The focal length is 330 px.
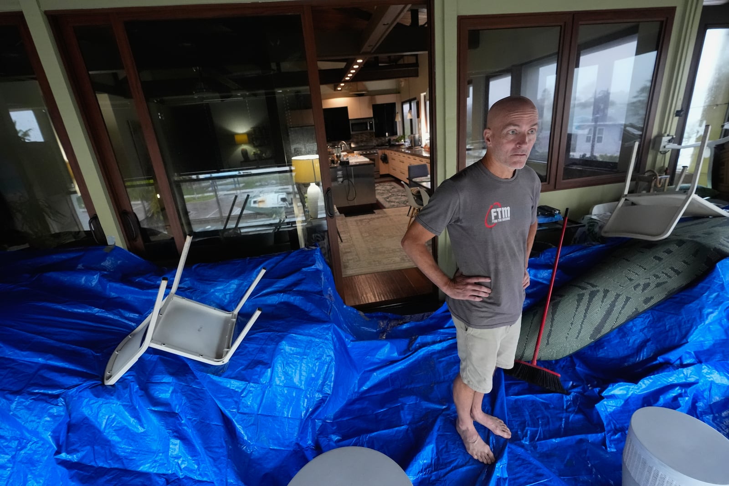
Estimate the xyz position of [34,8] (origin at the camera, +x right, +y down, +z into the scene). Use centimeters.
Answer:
(-182, -130, 182)

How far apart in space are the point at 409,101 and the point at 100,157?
27.7 feet

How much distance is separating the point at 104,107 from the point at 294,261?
1.56m

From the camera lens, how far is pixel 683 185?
2.92 metres

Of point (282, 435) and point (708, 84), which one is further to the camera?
point (708, 84)

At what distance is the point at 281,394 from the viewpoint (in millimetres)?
1562

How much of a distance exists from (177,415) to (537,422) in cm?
168

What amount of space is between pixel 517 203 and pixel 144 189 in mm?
2366

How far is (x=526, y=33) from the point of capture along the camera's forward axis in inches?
98.2

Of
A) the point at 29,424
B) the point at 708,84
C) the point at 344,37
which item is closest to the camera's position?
the point at 29,424

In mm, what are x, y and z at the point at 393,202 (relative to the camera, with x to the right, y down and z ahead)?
(571, -797, 6410)

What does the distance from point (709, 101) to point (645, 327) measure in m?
2.75

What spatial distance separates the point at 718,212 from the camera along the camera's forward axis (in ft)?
7.11

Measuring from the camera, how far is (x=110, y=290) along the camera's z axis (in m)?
1.71

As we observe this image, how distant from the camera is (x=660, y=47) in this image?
2.70m

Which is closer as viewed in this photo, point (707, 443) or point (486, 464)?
point (707, 443)

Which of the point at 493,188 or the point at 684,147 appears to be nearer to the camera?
the point at 493,188

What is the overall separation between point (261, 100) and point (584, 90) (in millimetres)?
2583

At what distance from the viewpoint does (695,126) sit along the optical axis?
3.21 metres

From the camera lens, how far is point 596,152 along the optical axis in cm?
294

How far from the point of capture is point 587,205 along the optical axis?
9.84 ft

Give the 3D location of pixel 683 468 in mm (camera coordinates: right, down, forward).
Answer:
(1050, 741, 1086)

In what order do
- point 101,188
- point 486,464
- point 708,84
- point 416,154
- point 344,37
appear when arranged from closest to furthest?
point 486,464 → point 101,188 → point 708,84 → point 344,37 → point 416,154
